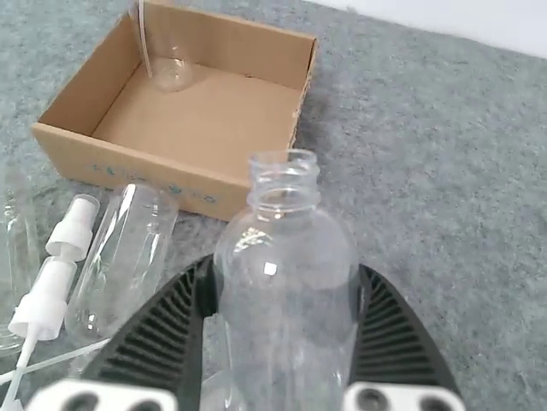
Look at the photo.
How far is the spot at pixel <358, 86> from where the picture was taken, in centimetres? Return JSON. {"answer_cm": 38}
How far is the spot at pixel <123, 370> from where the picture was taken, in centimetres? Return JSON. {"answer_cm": 8}
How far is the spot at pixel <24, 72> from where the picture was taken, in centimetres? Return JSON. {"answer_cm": 35}
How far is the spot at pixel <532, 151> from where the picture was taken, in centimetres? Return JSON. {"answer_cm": 35}
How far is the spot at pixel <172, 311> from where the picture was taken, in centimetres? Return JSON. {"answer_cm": 10}
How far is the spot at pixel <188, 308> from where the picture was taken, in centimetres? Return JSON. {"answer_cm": 11}
